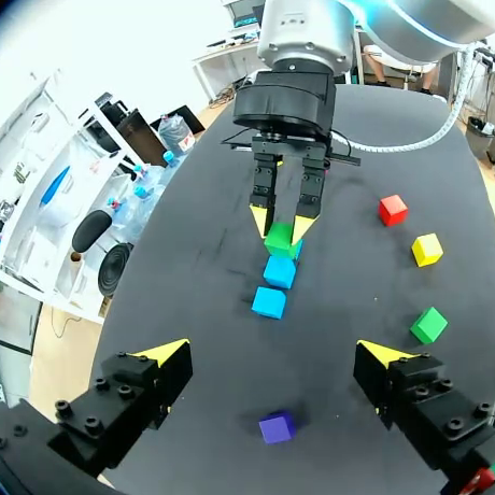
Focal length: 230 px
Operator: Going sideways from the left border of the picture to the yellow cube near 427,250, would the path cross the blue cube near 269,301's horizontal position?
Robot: Yes
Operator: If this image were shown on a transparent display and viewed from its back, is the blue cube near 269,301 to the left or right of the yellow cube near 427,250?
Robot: Right
